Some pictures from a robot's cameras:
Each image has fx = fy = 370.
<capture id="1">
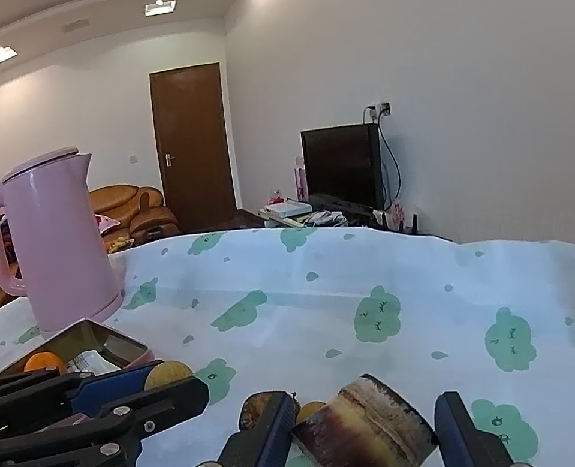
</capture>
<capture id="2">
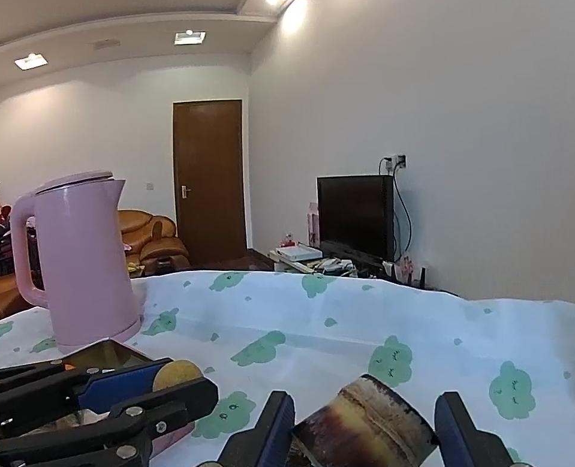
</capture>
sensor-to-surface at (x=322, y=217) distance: 241.2 centimeters
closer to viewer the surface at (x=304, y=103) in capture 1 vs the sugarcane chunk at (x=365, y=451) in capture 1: the sugarcane chunk at (x=365, y=451) in capture 1
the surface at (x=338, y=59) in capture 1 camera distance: 206.2 centimeters
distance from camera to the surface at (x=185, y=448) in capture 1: 20.5 centimeters
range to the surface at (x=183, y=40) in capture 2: 380.9 centimeters
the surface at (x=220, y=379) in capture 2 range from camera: 33.8 centimeters
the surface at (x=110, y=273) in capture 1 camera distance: 47.4 centimeters
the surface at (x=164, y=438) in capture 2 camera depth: 23.7 centimeters
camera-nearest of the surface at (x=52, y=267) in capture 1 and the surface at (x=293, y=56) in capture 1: the surface at (x=52, y=267) in capture 1
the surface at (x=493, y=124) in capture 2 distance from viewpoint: 127.1 centimeters
